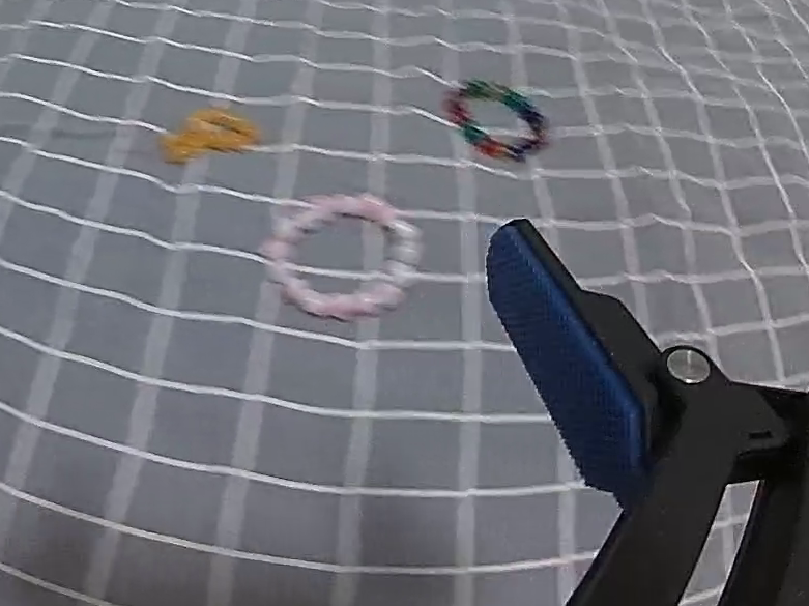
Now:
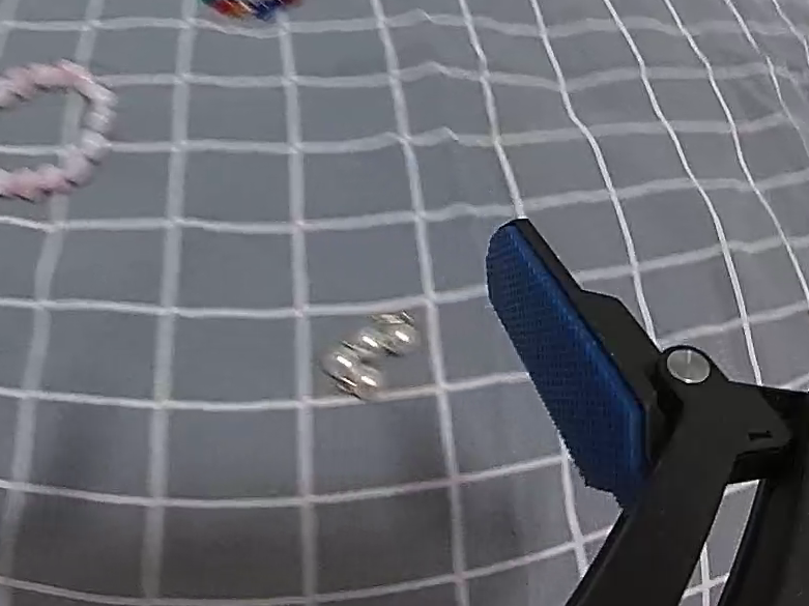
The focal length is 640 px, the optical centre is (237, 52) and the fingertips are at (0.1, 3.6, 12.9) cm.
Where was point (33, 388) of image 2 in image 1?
[356, 486]
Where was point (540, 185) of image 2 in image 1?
[724, 317]
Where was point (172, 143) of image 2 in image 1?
[463, 275]
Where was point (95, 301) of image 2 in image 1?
[411, 412]
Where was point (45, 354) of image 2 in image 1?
[367, 457]
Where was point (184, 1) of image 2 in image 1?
[453, 139]
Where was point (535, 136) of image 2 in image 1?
[718, 276]
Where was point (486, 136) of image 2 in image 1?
[686, 275]
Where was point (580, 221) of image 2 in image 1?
[748, 347]
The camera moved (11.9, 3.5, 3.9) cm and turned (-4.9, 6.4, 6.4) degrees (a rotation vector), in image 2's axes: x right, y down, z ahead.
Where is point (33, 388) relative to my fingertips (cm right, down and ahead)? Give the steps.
Match in image 1: (356, 486)
Lens distortion: too large to triangulate
Depth: about 20.0 cm
Right of the camera: about -7.4 cm
Down from the camera: about 12.2 cm
Offset = (right, down, depth) - fingertips = (-7.4, 12.2, 20.0) - (0.1, 3.6, 12.9) = (-7.5, 8.6, 7.1) cm
Between the fingers? no
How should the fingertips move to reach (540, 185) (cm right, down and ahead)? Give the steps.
Match in image 1: (724, 317)
Lens distortion: too large to triangulate
Depth: about 25.5 cm
Right of the camera: about 13.3 cm
Down from the camera: about 5.9 cm
Offset = (right, down, depth) - fingertips = (13.3, 5.9, 25.5) - (0.1, 3.6, 12.9) = (13.2, 2.3, 12.6) cm
Between the fingers? no
